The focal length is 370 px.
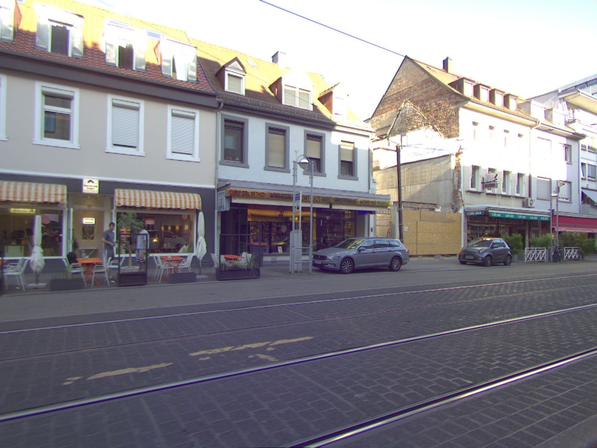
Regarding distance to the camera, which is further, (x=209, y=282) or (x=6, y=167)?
(x=6, y=167)

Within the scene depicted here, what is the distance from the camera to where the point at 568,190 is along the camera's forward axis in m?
34.6

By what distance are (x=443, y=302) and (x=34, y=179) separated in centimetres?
1366

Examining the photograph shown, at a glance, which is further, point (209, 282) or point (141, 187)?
point (141, 187)

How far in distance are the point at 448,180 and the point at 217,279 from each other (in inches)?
793

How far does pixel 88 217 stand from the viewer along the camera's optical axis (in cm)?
1564

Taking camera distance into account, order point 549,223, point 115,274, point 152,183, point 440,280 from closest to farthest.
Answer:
1. point 440,280
2. point 115,274
3. point 152,183
4. point 549,223

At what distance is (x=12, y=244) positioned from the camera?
1335 centimetres

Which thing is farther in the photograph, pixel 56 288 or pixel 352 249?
pixel 352 249

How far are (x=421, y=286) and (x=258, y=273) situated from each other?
576 cm

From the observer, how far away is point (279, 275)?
13148 mm

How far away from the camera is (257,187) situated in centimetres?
1584

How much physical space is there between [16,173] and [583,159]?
45640 mm

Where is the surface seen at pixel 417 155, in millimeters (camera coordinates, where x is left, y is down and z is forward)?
(-9182, -5112, 28723)

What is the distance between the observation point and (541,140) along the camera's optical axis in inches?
1282

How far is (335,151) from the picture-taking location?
20262 millimetres

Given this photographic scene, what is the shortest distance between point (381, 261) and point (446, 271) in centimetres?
263

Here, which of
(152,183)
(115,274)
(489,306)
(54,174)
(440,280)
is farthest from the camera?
(152,183)

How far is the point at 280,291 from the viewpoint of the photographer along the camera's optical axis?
30.7 feet

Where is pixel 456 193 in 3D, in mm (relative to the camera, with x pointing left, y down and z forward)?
(-10939, -2033, 25969)

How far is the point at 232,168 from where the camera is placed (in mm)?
16989

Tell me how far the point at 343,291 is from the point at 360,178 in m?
13.2

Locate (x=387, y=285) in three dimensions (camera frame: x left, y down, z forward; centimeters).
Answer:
(-243, 162, 1012)
